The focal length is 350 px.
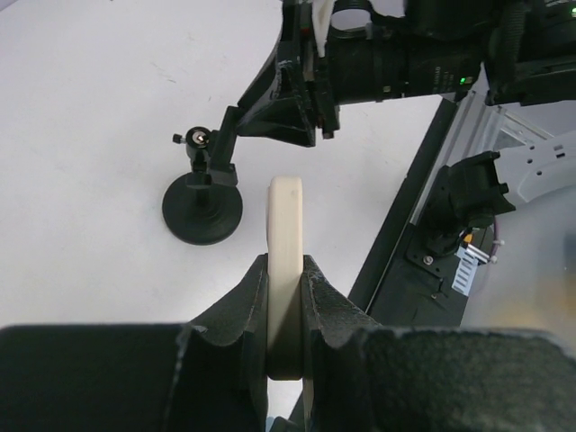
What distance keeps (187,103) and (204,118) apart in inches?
1.52

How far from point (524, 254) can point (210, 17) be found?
68.9 cm

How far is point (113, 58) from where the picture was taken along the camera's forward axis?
565 mm

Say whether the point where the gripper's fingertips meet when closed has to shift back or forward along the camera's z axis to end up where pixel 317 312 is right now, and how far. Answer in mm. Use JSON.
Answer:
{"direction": "back", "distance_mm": 64}

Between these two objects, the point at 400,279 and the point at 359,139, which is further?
the point at 359,139

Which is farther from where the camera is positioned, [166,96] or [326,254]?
[166,96]

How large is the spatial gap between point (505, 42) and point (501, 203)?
0.875 feet

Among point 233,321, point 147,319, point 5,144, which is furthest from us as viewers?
point 5,144

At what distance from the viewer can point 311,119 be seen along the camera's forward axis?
0.293 meters

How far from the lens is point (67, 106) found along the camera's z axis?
521 mm

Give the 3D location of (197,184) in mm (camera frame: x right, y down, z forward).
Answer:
(-96, -39, 365)

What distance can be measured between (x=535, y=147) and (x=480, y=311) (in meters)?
0.255

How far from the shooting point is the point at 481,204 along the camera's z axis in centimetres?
45.0

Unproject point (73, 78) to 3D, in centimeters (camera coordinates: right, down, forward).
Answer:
(-33.5, -22.1, 53.9)

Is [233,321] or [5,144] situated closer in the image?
[233,321]

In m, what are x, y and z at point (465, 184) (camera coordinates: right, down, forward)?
(0.232, -0.050, 0.463)

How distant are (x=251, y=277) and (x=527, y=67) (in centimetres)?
23.7

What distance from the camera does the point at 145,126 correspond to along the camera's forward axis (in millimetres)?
534

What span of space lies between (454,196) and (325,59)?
0.308m

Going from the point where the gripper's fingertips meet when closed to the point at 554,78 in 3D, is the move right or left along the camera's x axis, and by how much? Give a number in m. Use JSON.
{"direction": "right", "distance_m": 0.174}

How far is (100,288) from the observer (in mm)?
442

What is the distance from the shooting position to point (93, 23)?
581 mm

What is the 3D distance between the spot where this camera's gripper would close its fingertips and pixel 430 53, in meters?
0.196

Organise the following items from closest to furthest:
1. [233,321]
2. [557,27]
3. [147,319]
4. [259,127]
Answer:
1. [233,321]
2. [557,27]
3. [259,127]
4. [147,319]

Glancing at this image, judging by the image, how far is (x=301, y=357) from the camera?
111 mm

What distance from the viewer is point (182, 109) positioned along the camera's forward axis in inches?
21.95

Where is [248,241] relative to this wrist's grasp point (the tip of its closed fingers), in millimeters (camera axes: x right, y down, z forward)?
(-57, 11, 354)
